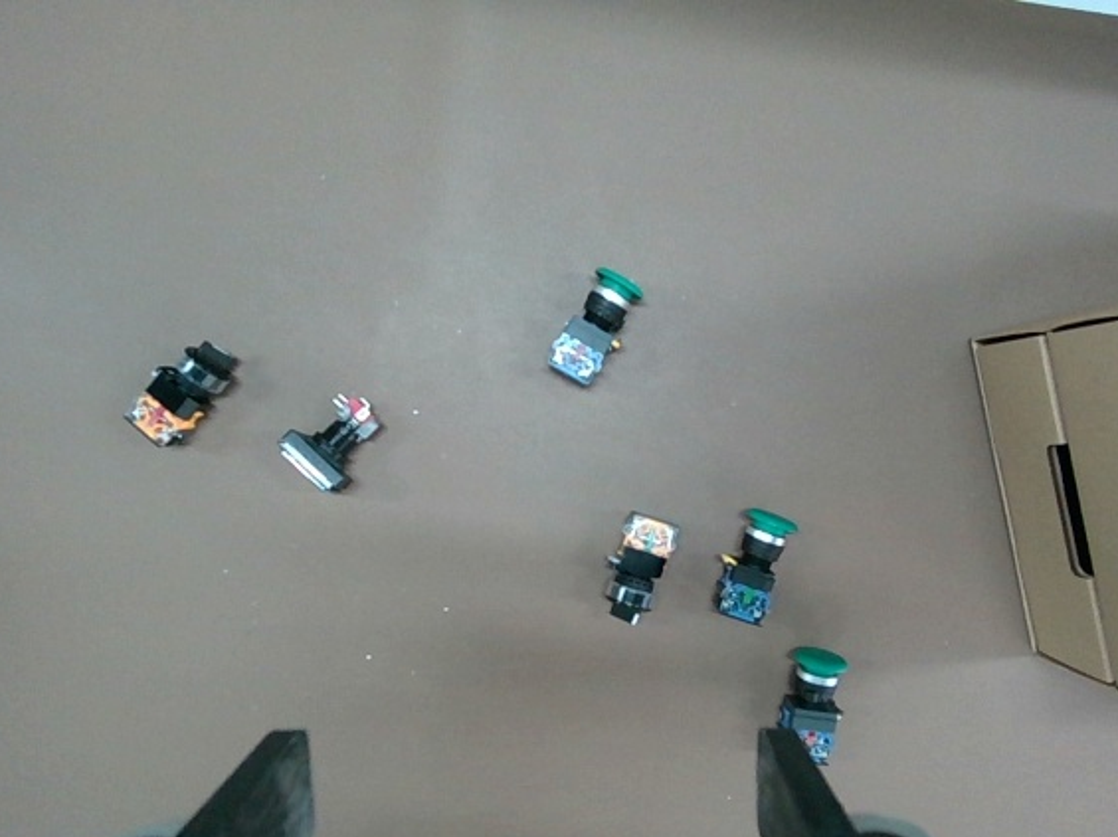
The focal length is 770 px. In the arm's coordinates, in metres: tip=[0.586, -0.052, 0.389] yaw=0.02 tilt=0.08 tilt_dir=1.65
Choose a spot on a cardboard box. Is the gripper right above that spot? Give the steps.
Cardboard box: at (1101, 396)
Going straight down, the gripper lands at: (568, 539)
Offset right in the picture ~ 0.311 m
Offset up in the picture ~ 0.092 m
Picture right, in the arm's axes = (cos(yaw), sin(yaw)) = (cos(0.02), sin(0.02)) = (1.000, 0.020)
Picture up, in the arm's axes = (-sin(yaw), cos(yaw)) = (-0.020, 1.000)
Move = offset right * picture right + offset up * picture up = 0.311 * (1.000, 0.020) + 0.092 * (-0.020, 1.000) = (0.309, 0.098) m
New position = tip + move = (0.586, -0.052) + (0.309, 0.098) = (0.895, 0.046) m
Distance to move = sqrt(0.309**2 + 0.098**2) = 0.324 m
Lined up (within 0.02 m)? 0.324 >= 0.02, so no
